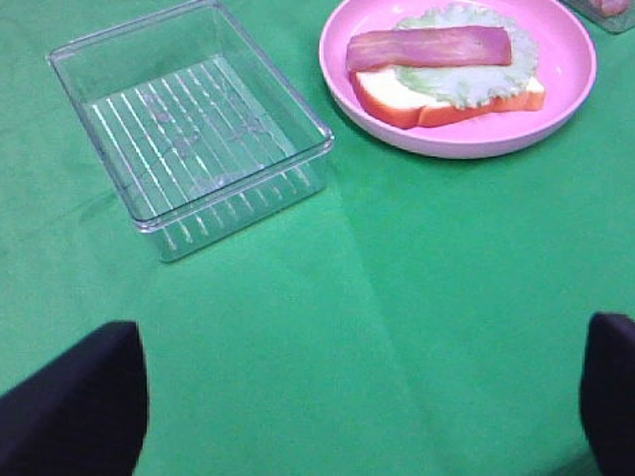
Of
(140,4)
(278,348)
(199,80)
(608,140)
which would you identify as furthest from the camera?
(140,4)

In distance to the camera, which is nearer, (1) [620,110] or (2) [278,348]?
(2) [278,348]

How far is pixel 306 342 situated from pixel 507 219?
6.22 inches

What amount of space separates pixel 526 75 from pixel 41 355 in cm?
37.5

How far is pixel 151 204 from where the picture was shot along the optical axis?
46.5cm

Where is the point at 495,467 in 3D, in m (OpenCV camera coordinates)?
(0.092, 0.118, 0.353)

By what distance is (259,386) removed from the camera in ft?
1.263

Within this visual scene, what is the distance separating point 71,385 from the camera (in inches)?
3.81

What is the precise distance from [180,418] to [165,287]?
8.5 centimetres

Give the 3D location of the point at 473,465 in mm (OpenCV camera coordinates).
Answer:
(81, 117, 353)

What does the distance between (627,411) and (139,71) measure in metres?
0.495

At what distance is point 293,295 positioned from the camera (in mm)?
418

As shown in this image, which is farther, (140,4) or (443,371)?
(140,4)

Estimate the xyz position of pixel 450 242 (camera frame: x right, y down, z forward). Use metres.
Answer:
(0.087, 0.003, 0.434)

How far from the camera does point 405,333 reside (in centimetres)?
39.8

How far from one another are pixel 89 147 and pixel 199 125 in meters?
0.080

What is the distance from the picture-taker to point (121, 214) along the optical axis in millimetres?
463

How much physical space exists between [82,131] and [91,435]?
44.5 cm

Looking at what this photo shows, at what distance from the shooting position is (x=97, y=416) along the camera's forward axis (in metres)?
0.104

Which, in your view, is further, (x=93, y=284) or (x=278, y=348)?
(x=93, y=284)

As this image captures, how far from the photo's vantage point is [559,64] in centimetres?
51.3

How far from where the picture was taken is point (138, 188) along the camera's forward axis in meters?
0.473

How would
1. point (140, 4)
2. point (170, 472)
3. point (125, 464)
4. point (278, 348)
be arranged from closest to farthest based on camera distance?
point (125, 464)
point (170, 472)
point (278, 348)
point (140, 4)
